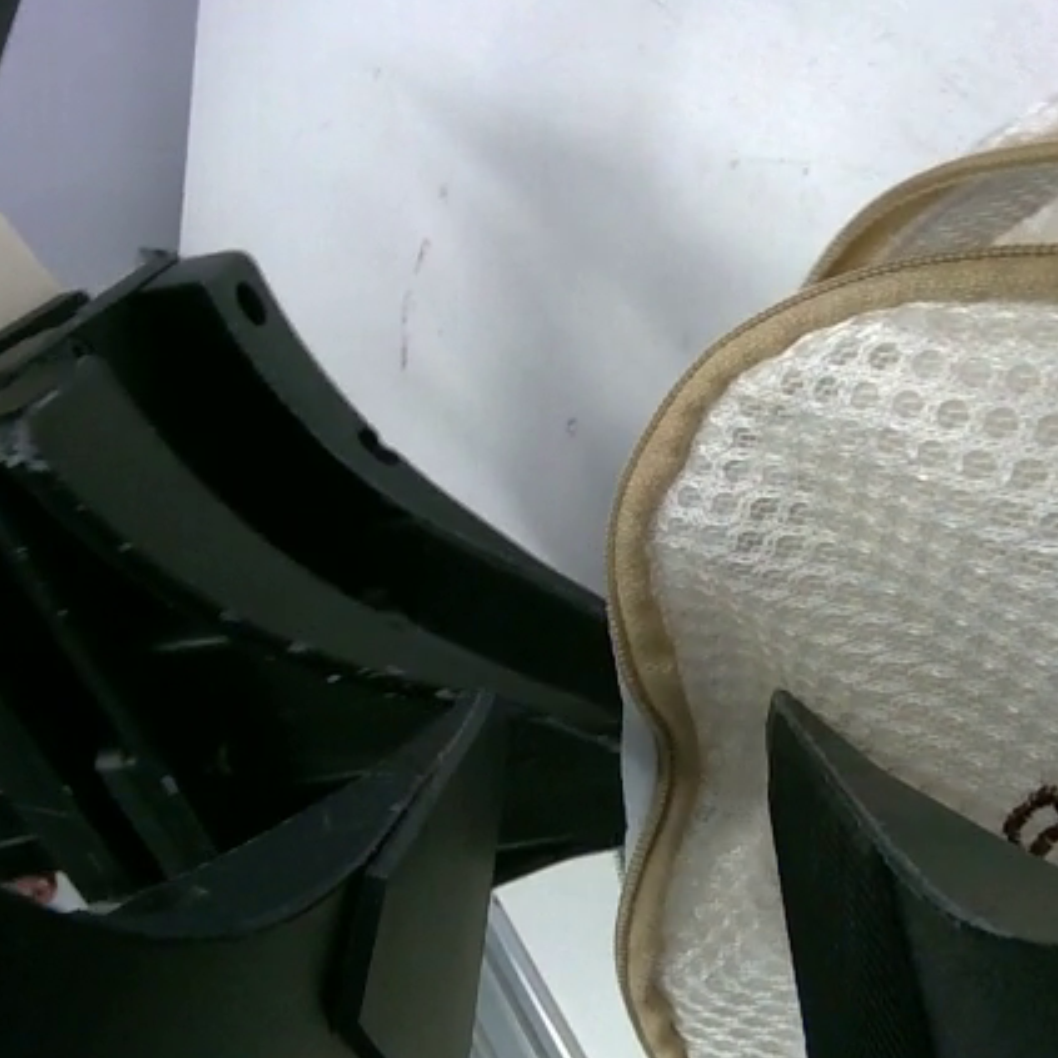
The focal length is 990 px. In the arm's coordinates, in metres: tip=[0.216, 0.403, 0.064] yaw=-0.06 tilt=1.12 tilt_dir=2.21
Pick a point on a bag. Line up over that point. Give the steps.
Bag: pixel (1049, 491)
Spot straight below the gripper: (858, 646)
Gap right in the image ≈ 0.063 m
Gap up in the image ≈ 0.032 m
Image right, in the arm's axes = (cos(yaw), sin(yaw)) = (cos(-0.06), sin(-0.06)) = (0.998, -0.060)
Image up, in the arm's axes = (-sin(yaw), cos(yaw)) = (0.060, 0.998)
Move = gap right · image right + gap up · image up = 0.063 · (0.998, -0.060) + 0.032 · (0.060, 0.998) = (0.065, 0.028) m
Target = tip + move = (0.216, 0.403) + (0.065, 0.028) = (0.281, 0.431) m
Length of the move = √(0.065² + 0.028²) = 0.071 m
Lined up before moving (within 0.02 m)? 0.071 ≥ 0.02, so no
